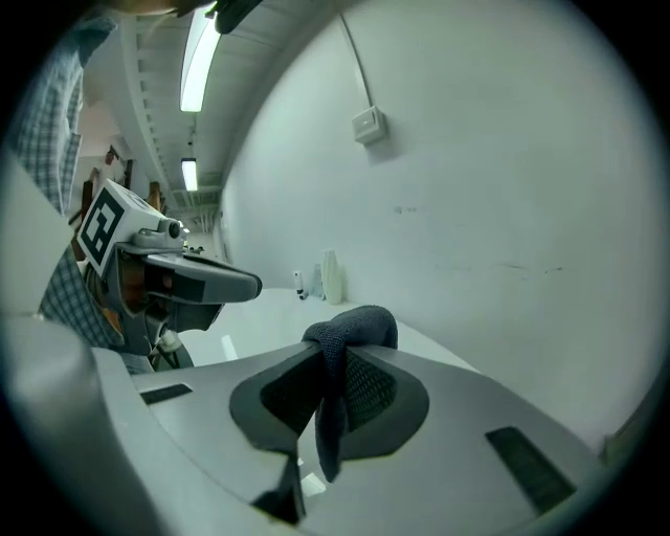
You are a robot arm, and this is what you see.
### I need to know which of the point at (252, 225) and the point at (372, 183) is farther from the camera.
The point at (252, 225)

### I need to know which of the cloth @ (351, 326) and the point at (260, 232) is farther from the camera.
The point at (260, 232)

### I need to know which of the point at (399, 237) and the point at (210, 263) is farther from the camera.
The point at (399, 237)

